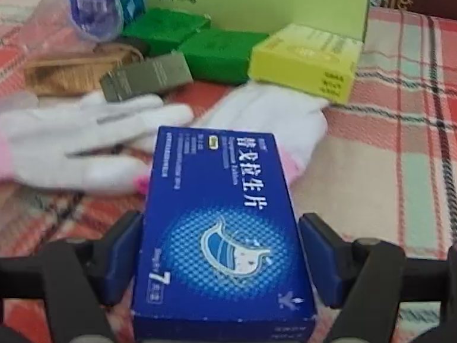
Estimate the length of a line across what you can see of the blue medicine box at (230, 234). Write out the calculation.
Physical size ~ 4.3 cm
Endpoints: (142, 232), (298, 237)
Size in the image = sqrt((298 - 142)**2 + (237 - 232)**2) = 156 px
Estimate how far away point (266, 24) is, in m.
0.393
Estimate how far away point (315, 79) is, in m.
0.271
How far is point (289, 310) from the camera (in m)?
0.099
